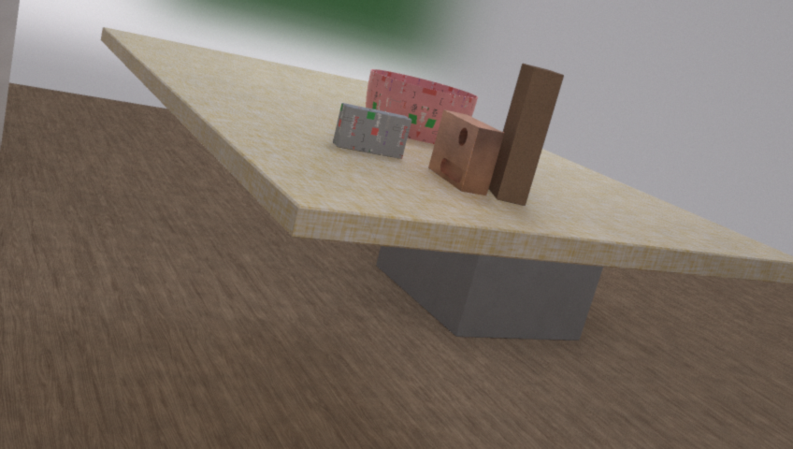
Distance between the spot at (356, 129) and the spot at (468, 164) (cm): 16.8
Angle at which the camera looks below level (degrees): 14
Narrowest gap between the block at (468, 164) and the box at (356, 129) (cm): 3.9
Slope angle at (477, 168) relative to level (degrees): 90
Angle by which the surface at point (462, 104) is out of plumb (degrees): 2
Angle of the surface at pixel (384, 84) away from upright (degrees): 1
